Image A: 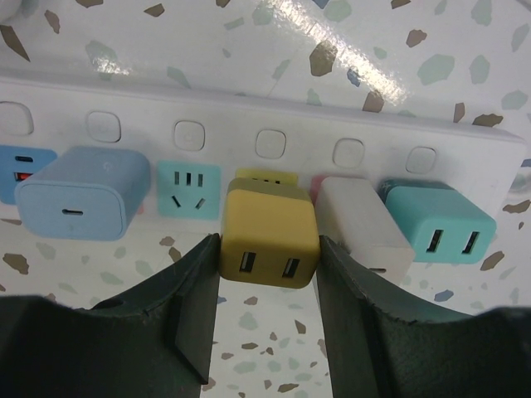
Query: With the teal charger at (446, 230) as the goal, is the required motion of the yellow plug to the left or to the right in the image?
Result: right
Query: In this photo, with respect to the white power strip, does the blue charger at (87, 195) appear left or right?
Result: left
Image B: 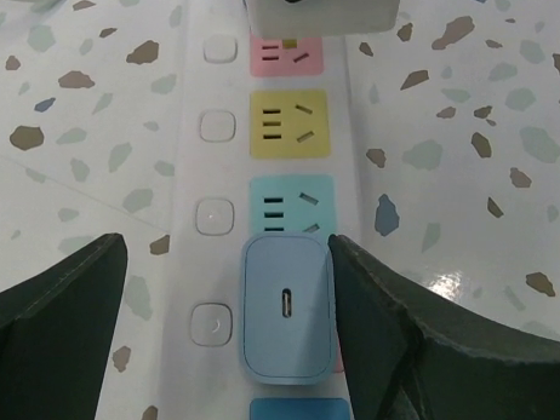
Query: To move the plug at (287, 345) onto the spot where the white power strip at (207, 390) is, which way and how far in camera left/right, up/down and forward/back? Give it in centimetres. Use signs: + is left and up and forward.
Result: (2.5, -2.9, 3.6)
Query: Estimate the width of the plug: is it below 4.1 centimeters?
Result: Yes.
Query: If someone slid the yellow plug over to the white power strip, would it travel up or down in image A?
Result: up
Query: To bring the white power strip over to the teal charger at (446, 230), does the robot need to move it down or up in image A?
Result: down
